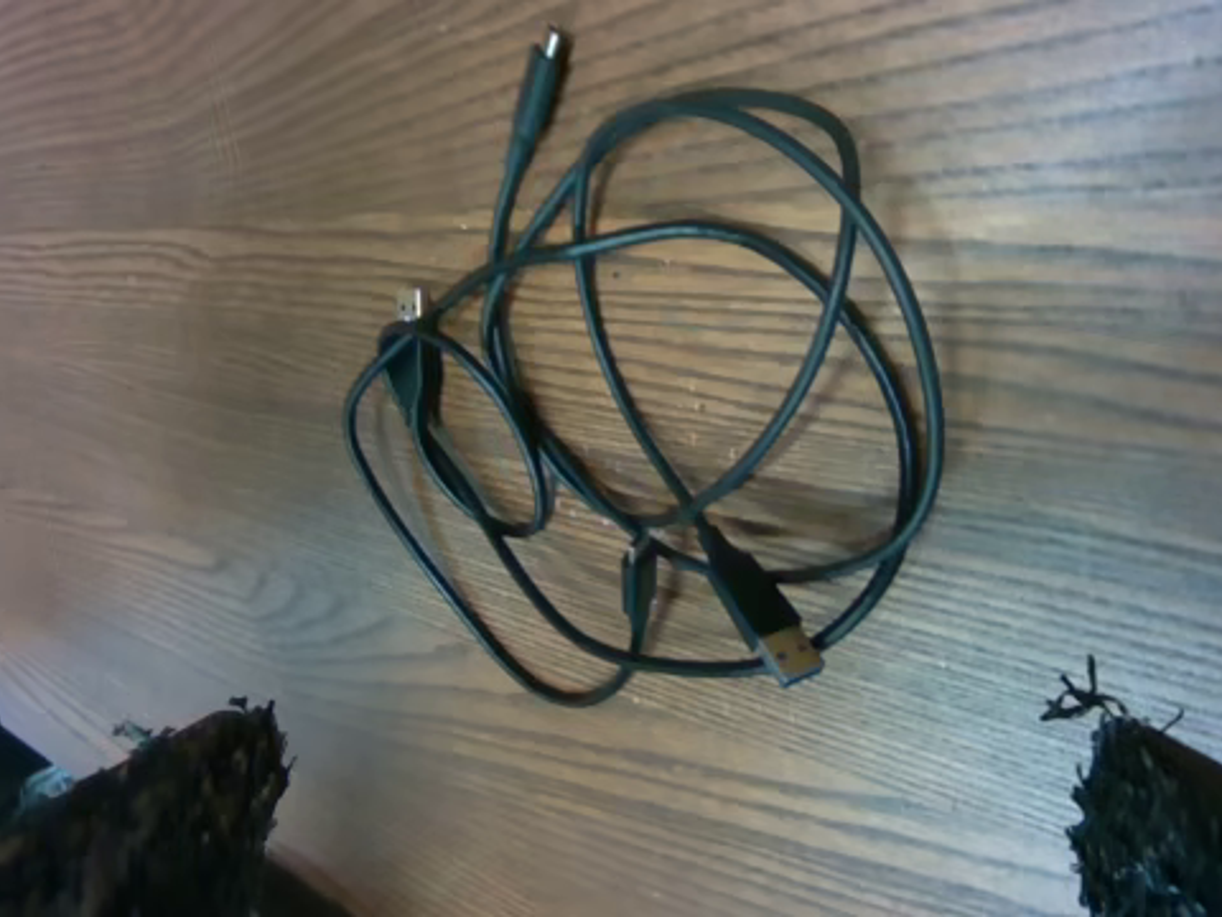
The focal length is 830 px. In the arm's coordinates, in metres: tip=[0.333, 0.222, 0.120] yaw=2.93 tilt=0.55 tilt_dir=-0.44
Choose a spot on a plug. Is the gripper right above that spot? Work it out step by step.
Plug: pixel (762, 612)
Spot straight below the gripper: (946, 483)
Error right in the picture ≈ -0.039 m
Error up in the picture ≈ -0.039 m
Picture right, in the arm's axes = (cos(yaw), sin(yaw)) = (cos(2.93), sin(2.93)) = (-0.978, 0.210)
Picture up, in the arm's axes = (-sin(yaw), cos(yaw)) = (-0.210, -0.978)
Move = error right × picture right + error up × picture up = -0.039 × (-0.978, 0.210) + (-0.039) × (-0.210, -0.978) = (0.046, 0.030) m
Target = tip + move = (0.333, 0.222) + (0.046, 0.030) = (0.379, 0.252) m
Length of the move = √(0.046² + 0.030²) = 0.055 m
Lined up (within 0.02 m)? 0.055 ≥ 0.02, so no
